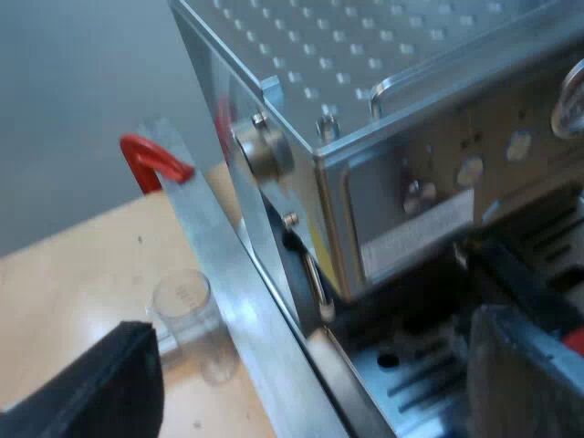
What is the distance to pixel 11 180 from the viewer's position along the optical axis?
0.861m

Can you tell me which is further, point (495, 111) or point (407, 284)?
point (407, 284)

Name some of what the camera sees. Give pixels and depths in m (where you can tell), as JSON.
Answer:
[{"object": "drip tray", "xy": [411, 383], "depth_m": 0.441}, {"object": "clear measuring glass", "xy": [187, 315]}, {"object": "espresso machine", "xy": [401, 137], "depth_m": 0.237}, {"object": "slanting metal rail", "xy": [219, 265], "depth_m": 0.572}, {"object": "red hook", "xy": [151, 160], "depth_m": 0.692}, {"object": "dark handle", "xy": [534, 278], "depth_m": 0.317}]

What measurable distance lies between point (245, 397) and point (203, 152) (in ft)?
1.382

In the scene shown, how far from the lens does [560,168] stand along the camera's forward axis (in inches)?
12.29

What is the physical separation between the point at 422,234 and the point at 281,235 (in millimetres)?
137

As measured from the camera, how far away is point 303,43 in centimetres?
28.2

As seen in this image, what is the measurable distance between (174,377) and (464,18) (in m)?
0.425

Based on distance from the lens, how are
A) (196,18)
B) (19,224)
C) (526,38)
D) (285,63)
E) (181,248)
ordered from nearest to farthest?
(526,38) → (285,63) → (196,18) → (181,248) → (19,224)

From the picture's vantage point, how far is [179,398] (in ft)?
1.750

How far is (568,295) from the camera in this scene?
0.467m

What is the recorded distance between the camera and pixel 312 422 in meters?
0.440

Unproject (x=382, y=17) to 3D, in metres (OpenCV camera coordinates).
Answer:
(0.043, -0.110, 0.284)

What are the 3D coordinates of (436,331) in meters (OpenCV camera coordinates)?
(0.116, 0.083, 0.468)

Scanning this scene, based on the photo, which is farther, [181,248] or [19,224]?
[19,224]

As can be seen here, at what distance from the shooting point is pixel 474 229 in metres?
0.311

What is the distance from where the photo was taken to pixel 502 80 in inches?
9.65

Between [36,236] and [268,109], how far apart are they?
2.415 ft
